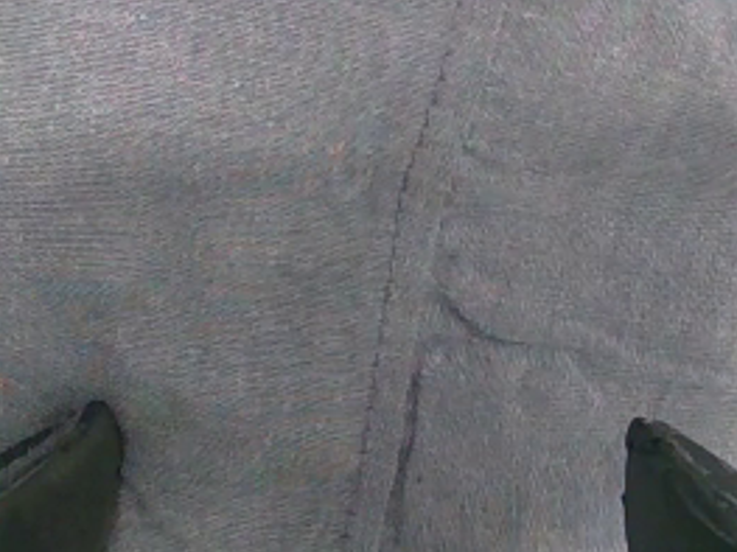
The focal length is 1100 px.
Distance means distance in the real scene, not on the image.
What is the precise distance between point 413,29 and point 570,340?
5.1cm

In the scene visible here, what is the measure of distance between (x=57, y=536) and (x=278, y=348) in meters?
0.041

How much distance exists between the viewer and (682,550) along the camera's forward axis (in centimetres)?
11.7

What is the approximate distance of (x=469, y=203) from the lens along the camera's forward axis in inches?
5.97

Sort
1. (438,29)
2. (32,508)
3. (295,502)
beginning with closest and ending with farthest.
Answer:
(32,508) < (438,29) < (295,502)

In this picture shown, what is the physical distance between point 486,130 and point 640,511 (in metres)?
0.054

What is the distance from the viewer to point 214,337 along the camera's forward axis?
153mm

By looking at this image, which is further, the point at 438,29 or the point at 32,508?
the point at 438,29

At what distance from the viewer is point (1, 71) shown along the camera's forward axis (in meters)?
0.136

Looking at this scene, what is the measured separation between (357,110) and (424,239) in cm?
2.1

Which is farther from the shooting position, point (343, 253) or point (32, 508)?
point (343, 253)

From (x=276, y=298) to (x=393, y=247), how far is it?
18 millimetres

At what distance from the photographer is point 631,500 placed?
14.6 centimetres

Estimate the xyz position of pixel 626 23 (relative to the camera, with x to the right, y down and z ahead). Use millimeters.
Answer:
(34, -33, 146)

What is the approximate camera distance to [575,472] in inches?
6.65

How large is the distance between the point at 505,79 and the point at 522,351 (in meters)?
0.040

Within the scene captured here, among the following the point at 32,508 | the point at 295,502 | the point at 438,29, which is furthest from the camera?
the point at 295,502

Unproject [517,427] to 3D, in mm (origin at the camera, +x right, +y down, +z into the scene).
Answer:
(22, 23, 165)

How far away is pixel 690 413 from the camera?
16.8 cm

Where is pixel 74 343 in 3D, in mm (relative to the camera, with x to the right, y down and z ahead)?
(-40, 9, 150)

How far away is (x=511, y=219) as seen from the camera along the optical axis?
15.3 centimetres

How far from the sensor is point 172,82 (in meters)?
0.140
